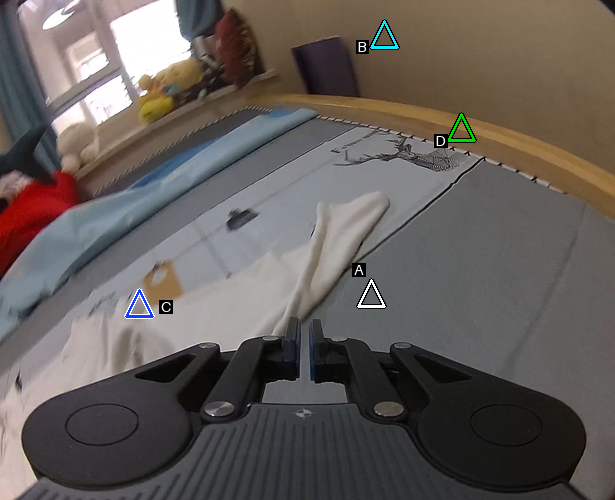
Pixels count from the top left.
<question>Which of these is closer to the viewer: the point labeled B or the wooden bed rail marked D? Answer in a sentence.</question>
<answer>The nearer one is the wooden bed rail marked D.</answer>
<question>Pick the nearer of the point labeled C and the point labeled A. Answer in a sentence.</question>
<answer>The point labeled A is in front.</answer>
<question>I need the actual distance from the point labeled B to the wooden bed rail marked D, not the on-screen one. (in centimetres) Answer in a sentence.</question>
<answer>It's about 67.1 cm.</answer>
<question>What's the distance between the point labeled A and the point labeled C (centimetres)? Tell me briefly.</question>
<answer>Roughly 33.4 cm in a straight line.</answer>
